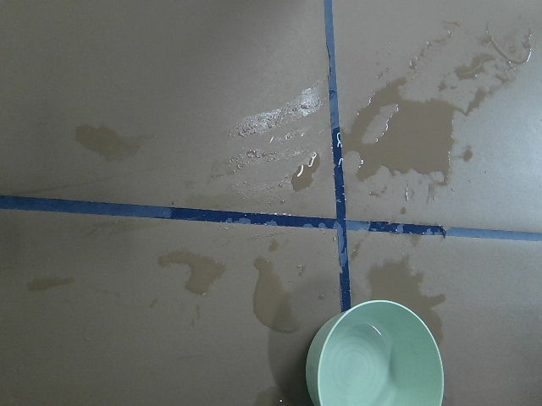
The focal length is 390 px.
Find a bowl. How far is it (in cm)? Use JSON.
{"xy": [373, 355], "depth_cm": 35.5}
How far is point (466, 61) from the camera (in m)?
0.496
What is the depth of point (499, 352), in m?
0.413
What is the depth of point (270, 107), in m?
0.379
